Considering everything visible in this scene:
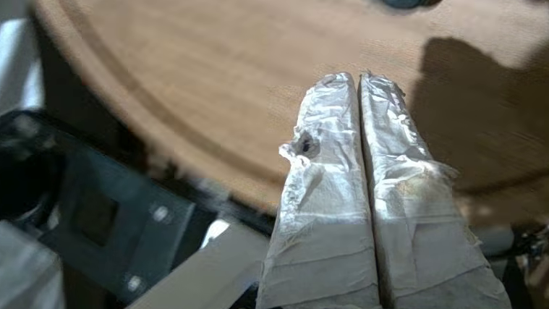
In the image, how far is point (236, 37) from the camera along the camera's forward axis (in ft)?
0.726

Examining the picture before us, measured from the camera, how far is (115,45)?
0.265 metres

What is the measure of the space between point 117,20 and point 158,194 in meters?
0.279

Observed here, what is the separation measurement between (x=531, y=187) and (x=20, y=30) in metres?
0.702

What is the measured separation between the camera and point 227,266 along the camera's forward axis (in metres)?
0.426

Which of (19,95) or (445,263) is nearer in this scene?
(445,263)

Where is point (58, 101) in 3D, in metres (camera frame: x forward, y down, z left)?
(0.691, -0.078, 0.311)

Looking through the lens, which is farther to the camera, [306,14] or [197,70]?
[197,70]

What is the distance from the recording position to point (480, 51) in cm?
17.6

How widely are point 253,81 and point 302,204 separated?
0.150 m

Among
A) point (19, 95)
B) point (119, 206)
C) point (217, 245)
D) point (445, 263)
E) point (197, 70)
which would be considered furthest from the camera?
point (19, 95)

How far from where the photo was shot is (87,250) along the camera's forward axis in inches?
21.89

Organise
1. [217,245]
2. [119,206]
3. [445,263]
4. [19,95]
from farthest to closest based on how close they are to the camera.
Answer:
1. [19,95]
2. [119,206]
3. [217,245]
4. [445,263]

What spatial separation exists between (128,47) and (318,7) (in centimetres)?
12.0

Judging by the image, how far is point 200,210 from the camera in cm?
49.9

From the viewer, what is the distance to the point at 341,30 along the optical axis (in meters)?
0.196

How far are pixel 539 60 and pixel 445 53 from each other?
36 mm

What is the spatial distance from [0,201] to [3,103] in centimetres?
22.4

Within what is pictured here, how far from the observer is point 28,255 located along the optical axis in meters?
0.862

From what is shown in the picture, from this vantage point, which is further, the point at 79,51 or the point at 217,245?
the point at 217,245

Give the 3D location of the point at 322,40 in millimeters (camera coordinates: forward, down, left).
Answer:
(201, -51, -21)

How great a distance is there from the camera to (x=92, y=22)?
26.7cm

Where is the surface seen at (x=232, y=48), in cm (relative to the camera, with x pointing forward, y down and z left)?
(22.5, -5.2, 2.0)
